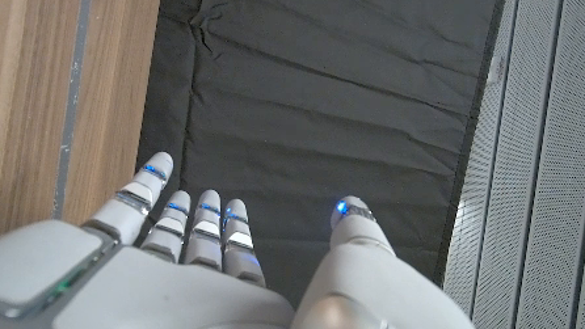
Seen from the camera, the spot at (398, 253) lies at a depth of thirty-two inches.
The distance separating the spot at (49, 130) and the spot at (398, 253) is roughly thirty-two inches.
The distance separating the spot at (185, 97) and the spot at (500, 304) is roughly sixty-three inches.
